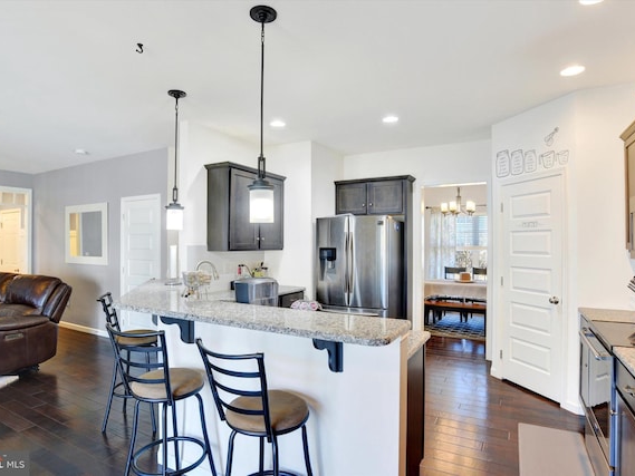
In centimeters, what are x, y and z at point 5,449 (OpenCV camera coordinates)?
(-222, 151, 263)

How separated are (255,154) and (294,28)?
2822mm

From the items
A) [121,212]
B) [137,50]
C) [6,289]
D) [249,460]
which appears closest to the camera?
[249,460]

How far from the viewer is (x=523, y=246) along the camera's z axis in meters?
3.89

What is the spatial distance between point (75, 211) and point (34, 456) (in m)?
4.67

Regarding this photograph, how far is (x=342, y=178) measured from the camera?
5826mm

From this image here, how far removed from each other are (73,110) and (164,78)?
143 centimetres

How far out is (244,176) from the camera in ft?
14.3

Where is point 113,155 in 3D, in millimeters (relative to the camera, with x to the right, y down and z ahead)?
(-3109, -1257, 5661)

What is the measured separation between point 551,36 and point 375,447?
2726 millimetres

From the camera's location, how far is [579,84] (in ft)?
10.6

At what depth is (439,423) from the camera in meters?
3.09

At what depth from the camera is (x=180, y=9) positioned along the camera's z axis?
85.0 inches

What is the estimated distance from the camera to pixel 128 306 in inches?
85.5

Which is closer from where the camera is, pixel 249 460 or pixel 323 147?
pixel 249 460

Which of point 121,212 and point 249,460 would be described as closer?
point 249,460

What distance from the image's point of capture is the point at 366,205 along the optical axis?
17.7ft

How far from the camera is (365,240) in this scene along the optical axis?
473 centimetres

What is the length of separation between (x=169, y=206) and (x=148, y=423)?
6.10ft

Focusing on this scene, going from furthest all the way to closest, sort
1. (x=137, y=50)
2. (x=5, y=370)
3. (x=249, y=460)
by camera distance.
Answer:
(x=5, y=370), (x=137, y=50), (x=249, y=460)

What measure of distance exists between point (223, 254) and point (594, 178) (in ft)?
12.5

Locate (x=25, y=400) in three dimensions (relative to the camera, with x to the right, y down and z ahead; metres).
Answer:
(-2.70, 1.50, 3.42)
